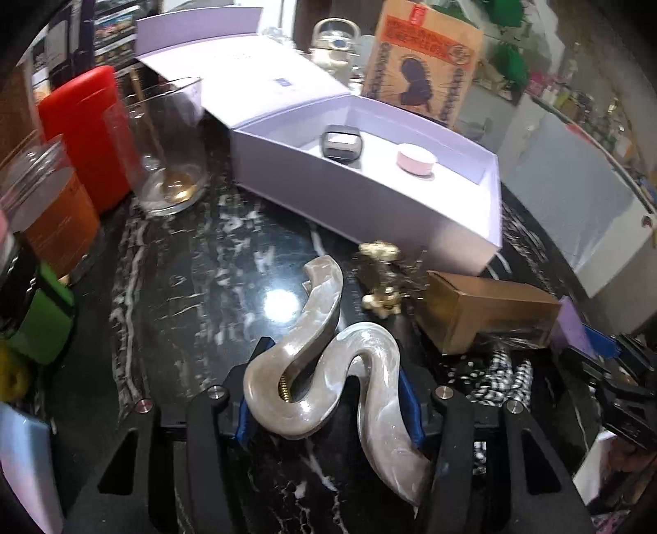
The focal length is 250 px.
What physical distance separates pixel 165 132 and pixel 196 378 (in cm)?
16.5

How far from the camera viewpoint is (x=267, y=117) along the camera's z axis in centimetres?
19.9

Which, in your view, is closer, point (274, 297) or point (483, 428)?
point (483, 428)

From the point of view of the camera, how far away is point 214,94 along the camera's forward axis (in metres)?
0.176

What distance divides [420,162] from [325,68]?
334 mm

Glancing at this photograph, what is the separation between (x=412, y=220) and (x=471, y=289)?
5.9 cm

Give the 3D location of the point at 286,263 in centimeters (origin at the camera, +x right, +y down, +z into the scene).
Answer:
(-2.9, -1.0, 17.4)

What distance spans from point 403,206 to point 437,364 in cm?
10.1

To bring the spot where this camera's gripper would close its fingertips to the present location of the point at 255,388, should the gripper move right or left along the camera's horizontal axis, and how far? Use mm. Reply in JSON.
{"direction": "left", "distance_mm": 24}

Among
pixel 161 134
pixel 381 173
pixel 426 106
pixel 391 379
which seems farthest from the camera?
pixel 426 106

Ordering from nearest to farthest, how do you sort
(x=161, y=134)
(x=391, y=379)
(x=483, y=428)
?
(x=483, y=428) → (x=391, y=379) → (x=161, y=134)

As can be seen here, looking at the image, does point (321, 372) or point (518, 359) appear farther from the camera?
point (518, 359)

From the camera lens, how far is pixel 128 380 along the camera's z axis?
108 mm

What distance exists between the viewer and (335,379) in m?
0.088

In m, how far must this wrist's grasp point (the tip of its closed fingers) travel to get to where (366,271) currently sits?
0.052

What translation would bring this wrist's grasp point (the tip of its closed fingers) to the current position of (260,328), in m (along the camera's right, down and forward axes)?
(-0.039, -0.005, 0.013)

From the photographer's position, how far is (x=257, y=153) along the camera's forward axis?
0.180 meters

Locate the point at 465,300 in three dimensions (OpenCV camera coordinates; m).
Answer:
(0.066, 0.011, 0.108)

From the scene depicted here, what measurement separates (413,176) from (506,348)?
21.6 centimetres

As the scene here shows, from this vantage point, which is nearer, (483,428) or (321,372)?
(483,428)

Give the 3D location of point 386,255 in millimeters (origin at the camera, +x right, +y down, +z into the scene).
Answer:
(35, -13, 145)

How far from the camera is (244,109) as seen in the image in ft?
0.614

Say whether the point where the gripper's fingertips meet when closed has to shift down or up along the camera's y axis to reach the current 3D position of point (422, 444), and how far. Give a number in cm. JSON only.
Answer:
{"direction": "down", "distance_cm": 1.7}

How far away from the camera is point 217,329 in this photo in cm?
13.9

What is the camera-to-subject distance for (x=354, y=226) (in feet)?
0.597

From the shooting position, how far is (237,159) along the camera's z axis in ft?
0.644
